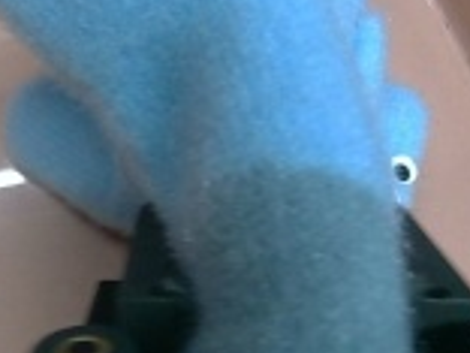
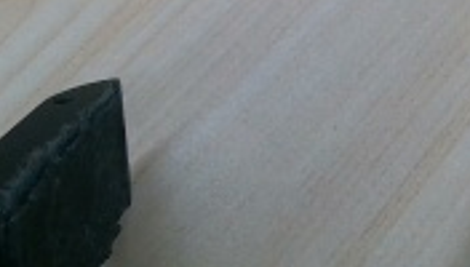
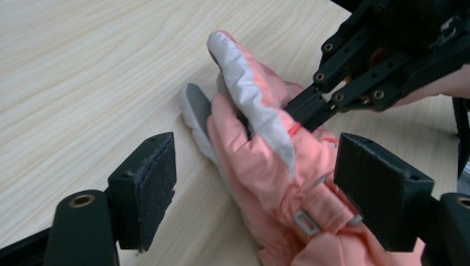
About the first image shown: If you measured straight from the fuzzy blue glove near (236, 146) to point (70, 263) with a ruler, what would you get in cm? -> 4.6
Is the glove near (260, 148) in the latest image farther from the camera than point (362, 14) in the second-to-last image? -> Yes
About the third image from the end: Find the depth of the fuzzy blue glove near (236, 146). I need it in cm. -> 8.1
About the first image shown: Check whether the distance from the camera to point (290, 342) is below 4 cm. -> No
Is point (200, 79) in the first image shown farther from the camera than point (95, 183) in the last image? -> No
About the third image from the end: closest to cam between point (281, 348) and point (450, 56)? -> point (281, 348)
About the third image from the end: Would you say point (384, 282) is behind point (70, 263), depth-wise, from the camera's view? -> No
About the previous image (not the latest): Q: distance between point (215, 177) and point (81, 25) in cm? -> 4.4
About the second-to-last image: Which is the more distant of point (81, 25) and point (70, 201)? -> point (81, 25)
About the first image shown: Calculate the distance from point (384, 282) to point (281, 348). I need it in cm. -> 1.4
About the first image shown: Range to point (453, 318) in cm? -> 7.9
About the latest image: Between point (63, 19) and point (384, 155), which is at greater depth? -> point (63, 19)
